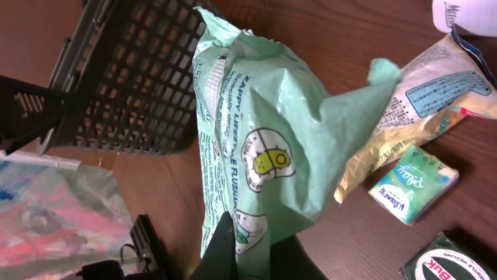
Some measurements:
spatial distance the green ointment box near [422, 177] to the packet near [446, 92]: 3.4 inches.
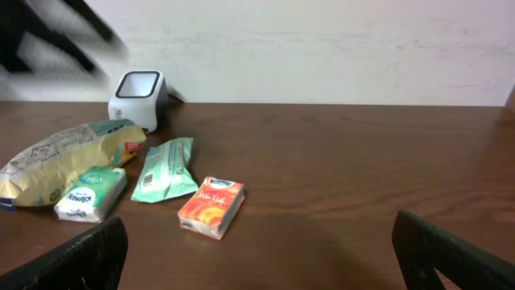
spatial distance the mint-green packet near [165, 181] to the orange-red packet near [206, 213]: 3.1 inches.
